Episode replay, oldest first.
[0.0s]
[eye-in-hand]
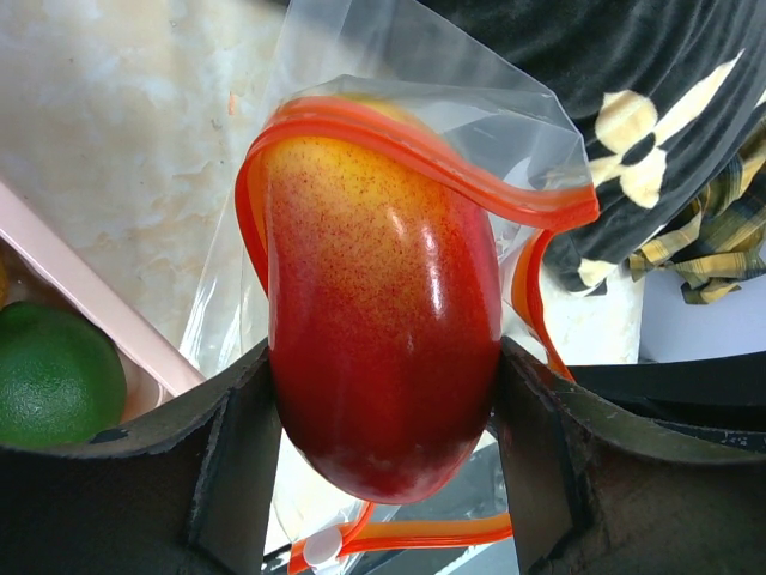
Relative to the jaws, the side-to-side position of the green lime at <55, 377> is 16 cm left.
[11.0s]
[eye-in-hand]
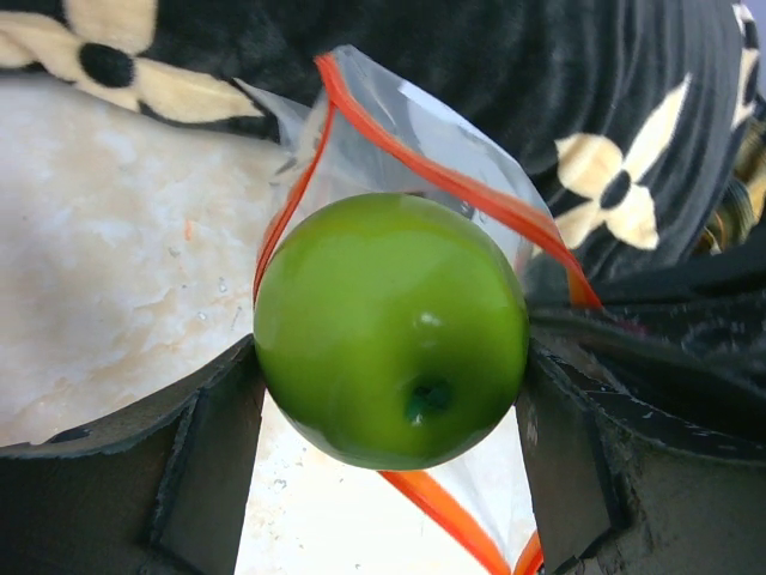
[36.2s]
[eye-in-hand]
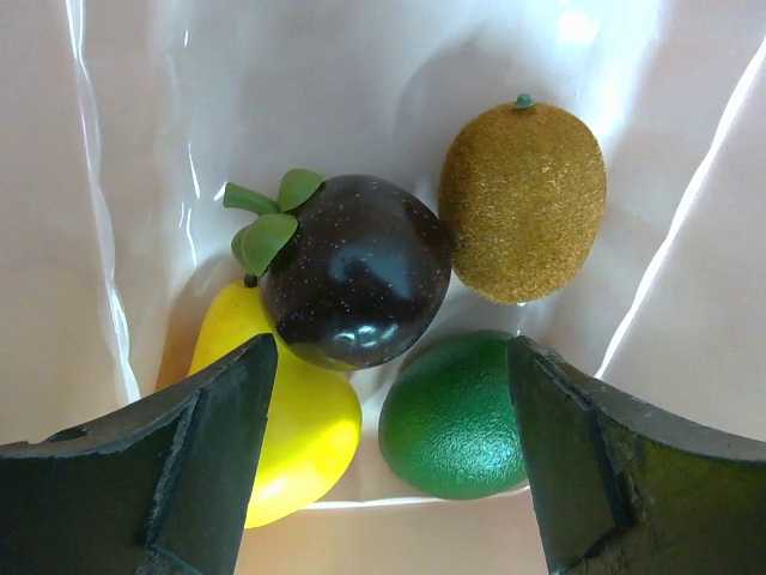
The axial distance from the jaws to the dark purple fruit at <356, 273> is 1 cm.
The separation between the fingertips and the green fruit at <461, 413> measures 5 cm.
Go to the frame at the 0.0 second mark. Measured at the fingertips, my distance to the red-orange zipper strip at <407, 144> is 7 cm.
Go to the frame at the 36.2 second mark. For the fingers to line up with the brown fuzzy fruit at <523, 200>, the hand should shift 4 cm right.
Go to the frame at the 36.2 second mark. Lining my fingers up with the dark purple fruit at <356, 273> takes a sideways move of 1 cm left.
